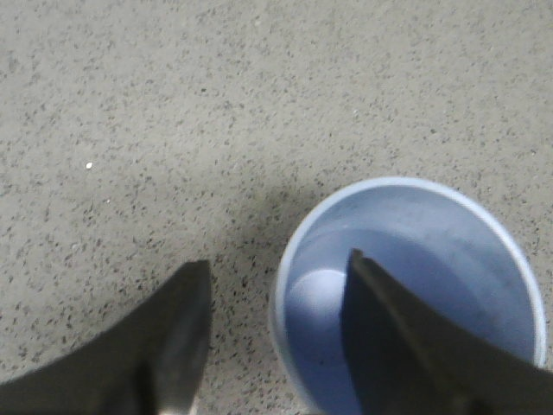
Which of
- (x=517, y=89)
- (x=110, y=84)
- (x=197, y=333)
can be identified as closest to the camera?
(x=197, y=333)

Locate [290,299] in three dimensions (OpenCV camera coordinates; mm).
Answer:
(7, 57, 217)

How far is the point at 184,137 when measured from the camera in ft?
0.79

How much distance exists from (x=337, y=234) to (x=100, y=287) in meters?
0.12

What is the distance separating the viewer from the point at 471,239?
0.457 feet

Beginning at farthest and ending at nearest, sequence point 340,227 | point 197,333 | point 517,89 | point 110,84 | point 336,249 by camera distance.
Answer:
point 517,89
point 110,84
point 336,249
point 340,227
point 197,333

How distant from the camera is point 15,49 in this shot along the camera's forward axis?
24.4 centimetres

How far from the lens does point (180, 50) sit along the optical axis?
25.7cm

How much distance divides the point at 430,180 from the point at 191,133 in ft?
0.47

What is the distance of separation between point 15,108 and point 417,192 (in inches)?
8.51

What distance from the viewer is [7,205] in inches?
8.53

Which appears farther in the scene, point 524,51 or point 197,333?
point 524,51

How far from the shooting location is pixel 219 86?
0.25 m

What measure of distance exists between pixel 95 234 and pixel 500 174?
232 mm

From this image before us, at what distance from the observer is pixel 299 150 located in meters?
0.25

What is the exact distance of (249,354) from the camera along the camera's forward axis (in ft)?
0.68

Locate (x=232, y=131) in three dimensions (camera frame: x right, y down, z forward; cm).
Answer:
(-2.6, -3.3, 24.4)

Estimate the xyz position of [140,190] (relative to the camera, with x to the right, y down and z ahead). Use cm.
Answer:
(-7.3, 0.1, 22.7)

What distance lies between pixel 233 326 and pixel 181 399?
121mm

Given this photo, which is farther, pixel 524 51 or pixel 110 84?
pixel 524 51

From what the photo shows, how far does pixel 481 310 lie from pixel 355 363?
5.7 centimetres

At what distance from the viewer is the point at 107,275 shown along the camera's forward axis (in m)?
0.21

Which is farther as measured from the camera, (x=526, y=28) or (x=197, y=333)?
(x=526, y=28)
